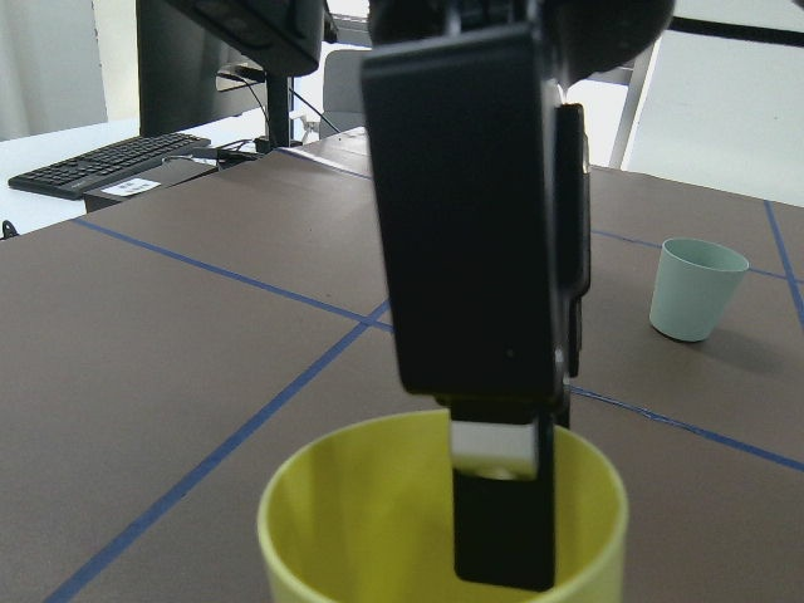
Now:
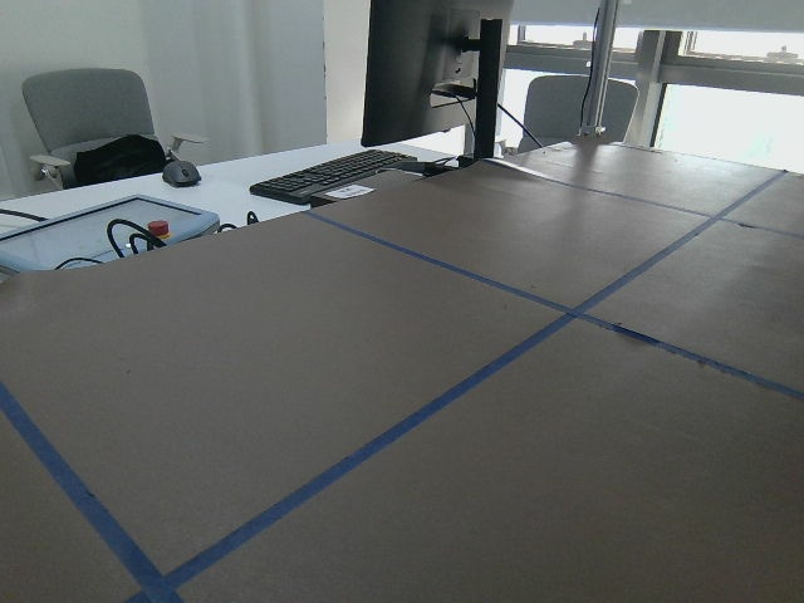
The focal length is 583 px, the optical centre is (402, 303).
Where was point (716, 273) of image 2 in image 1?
hidden
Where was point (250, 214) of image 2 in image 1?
[6, 224]
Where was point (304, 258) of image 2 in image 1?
[75, 280]
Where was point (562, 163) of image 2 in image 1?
[357, 152]
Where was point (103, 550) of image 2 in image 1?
out of view
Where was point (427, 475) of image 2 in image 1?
[221, 529]
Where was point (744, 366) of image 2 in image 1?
hidden
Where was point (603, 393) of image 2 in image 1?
[394, 406]
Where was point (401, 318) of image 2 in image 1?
[190, 346]
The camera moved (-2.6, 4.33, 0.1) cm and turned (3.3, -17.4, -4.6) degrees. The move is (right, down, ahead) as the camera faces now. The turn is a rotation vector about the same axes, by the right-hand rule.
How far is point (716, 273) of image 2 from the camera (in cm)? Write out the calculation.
In image 1: hidden, so can't triangulate
Depth ≈ 62.8 cm
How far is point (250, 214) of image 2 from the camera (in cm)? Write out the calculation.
In image 1: (6, 224)
Lens distortion: small
Without the rotation = (6, 224) rotated by (-3.3, 17.4, 4.6) degrees = (233, 246)
Shift in y = 246 − 214 = 32 px
Pixels from centre = 246 − 303 = -57 px
Depth = (focal length × move down − pixels from centre × move ahead) / shift = (583 × 4.33 − (-57) × 0.1) / 32 = (2524.39 − (-5.7)) / 32 = 2530.09 / 32 = 79.1 cm
